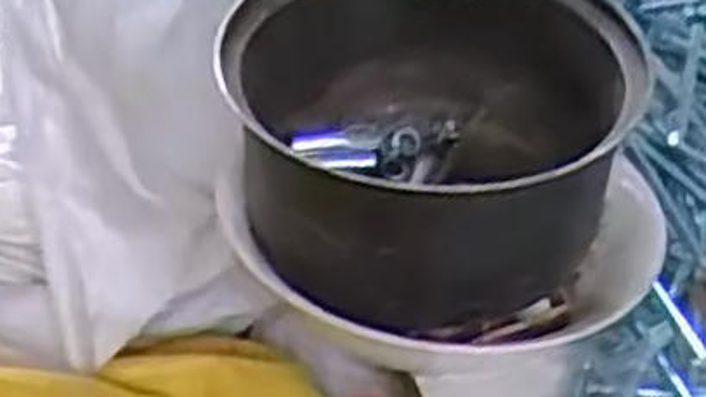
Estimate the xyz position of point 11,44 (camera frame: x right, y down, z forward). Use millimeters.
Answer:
(-158, -71, 575)

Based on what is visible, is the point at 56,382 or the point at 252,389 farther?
the point at 252,389

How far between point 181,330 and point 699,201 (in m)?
0.281

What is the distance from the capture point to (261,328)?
2.280 feet

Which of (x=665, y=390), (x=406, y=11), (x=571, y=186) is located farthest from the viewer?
(x=406, y=11)

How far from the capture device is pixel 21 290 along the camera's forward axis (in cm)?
59.9

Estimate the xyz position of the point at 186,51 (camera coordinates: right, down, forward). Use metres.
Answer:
(-0.093, -0.082, 0.693)

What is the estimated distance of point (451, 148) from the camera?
62.4 centimetres

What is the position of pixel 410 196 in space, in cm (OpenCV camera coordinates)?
(2.1, -0.1, 45.2)

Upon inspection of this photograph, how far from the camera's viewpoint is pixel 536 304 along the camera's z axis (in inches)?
21.15

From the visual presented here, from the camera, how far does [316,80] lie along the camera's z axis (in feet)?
2.019

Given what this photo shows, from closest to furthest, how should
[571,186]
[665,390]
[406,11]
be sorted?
[571,186]
[665,390]
[406,11]

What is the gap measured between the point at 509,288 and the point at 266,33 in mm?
162

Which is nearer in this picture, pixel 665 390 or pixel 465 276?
pixel 465 276

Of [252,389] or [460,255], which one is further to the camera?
[252,389]

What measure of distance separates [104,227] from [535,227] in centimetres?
20.9

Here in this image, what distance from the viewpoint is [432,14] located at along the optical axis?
61.8 cm

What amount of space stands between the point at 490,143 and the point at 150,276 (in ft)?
0.587

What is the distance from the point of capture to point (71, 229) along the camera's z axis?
576 millimetres

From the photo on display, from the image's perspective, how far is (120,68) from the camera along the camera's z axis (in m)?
0.664

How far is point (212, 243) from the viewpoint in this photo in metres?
0.603
